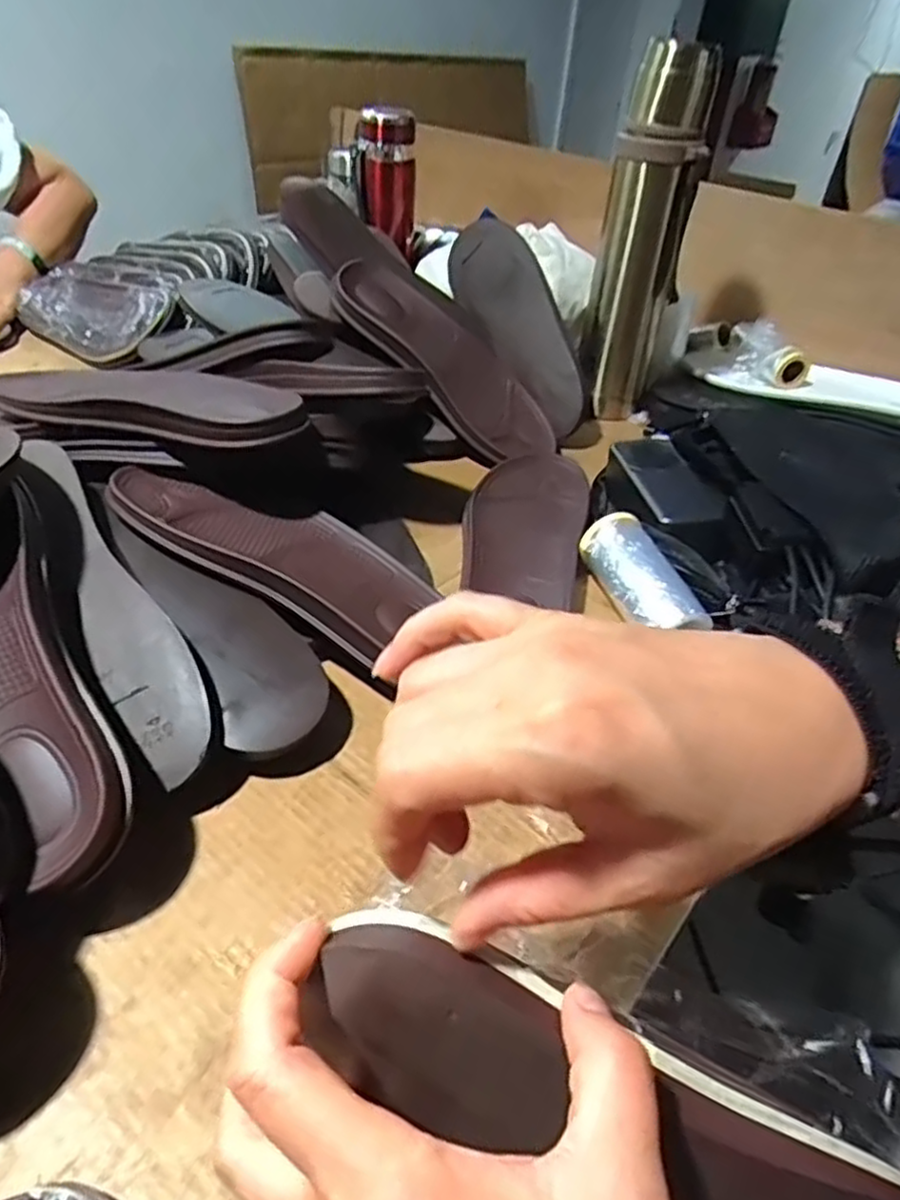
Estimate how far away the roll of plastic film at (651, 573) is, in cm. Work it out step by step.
Endpoints: (608, 514), (697, 630)
Physical span ≈ 10.4 cm
Span in pixels = sqrt((697 - 608)^2 + (630 - 514)^2) = 146 px
Focal length ≈ 700 px
Depth = focal length * physical span / span in pixels = 700 * 10.4 / 146 = 49.9 cm
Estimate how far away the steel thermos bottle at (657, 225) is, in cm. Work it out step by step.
Endpoints: (687, 41), (594, 417)
Physical span ≈ 37.6 cm
Span in pixels = sqrt((687 - 594)^2 + (417 - 41)^2) = 387 px
Depth = focal length * physical span / span in pixels = 700 * 37.6 / 387 = 68.0 cm
